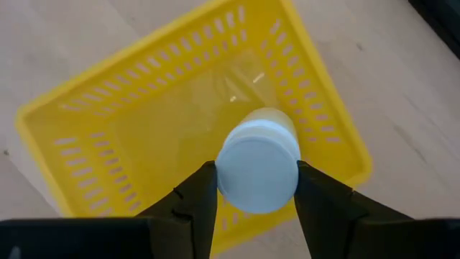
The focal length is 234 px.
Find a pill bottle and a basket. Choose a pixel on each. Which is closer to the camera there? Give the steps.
Pill bottle: at (260, 165), depth ≈ 9.1 cm
Basket: at (179, 123), depth ≈ 17.0 cm
Compare the depths: 9.1 < 17.0
Closer: pill bottle
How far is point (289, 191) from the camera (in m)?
0.092
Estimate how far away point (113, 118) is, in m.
0.169
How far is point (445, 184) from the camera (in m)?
0.165
